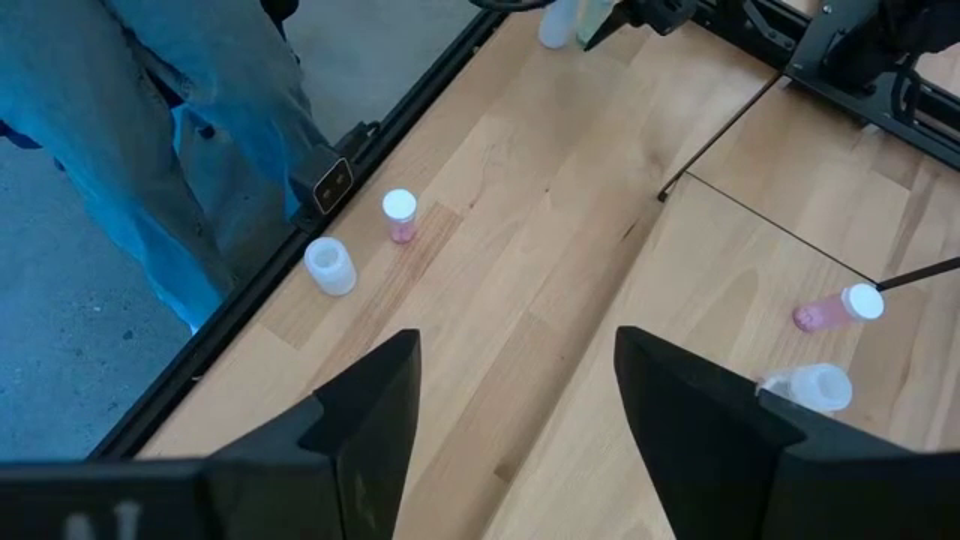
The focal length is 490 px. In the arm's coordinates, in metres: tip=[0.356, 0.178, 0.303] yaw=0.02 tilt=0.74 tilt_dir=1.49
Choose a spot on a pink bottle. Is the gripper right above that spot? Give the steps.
Pink bottle: pixel (855, 306)
Spot straight below the gripper: (457, 432)
Gap right in the picture ≈ 0.285 m
Gap up in the picture ≈ 0.081 m
Picture right, in the arm's axes = (cos(yaw), sin(yaw)) = (cos(0.02), sin(0.02)) = (1.000, 0.020)
Picture up, in the arm's axes = (-sin(yaw), cos(yaw)) = (-0.020, 1.000)
Move = gap right * picture right + gap up * picture up = 0.285 * (1.000, 0.020) + 0.081 * (-0.020, 1.000) = (0.283, 0.087) m
Target = tip + move = (0.356, 0.178) + (0.283, 0.087) = (0.639, 0.265) m
Length of the move = sqrt(0.283^2 + 0.087^2) = 0.296 m
Lined up (within 0.02 m)? 0.296 >= 0.02, so no
